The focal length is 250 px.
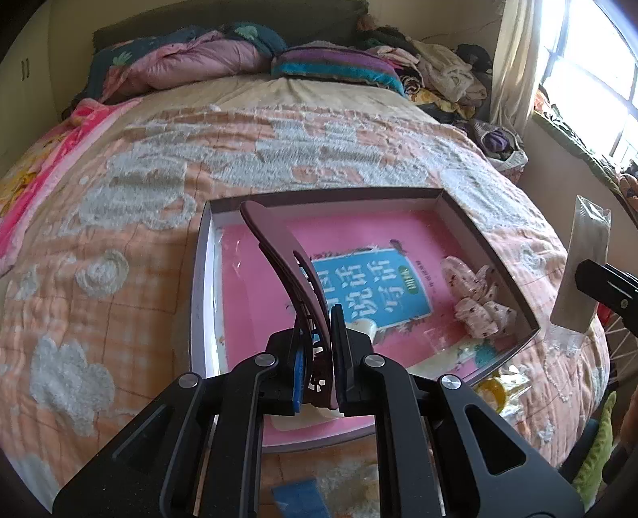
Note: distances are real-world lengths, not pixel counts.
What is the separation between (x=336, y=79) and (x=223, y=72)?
0.52 metres

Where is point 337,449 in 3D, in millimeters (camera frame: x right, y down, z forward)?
(13, 137, 139)

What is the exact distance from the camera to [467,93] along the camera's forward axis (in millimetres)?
1164

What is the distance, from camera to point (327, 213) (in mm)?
279

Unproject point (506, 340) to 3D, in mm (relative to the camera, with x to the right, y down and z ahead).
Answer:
(198, 88, 196)

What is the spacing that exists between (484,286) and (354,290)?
0.14 meters

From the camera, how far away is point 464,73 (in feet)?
3.66

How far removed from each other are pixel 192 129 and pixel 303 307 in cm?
48.9

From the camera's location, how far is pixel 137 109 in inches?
23.39

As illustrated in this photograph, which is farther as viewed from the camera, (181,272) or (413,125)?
(413,125)

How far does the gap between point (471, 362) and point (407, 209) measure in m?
0.20

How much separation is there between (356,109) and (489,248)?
56.3 cm

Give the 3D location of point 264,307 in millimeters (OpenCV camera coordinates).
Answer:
(-46, 42, 205)

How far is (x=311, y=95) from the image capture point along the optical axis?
66.7 cm

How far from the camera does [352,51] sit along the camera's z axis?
0.84 metres

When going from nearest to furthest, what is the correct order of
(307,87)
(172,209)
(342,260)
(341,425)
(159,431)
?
(159,431) < (341,425) < (342,260) < (172,209) < (307,87)

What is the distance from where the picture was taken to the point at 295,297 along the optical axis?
89 mm

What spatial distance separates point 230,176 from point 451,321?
1.075ft

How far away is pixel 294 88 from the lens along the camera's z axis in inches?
28.39

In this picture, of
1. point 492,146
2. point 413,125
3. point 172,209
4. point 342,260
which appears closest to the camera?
point 342,260

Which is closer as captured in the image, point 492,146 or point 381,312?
point 381,312

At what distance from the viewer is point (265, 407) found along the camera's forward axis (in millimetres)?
66
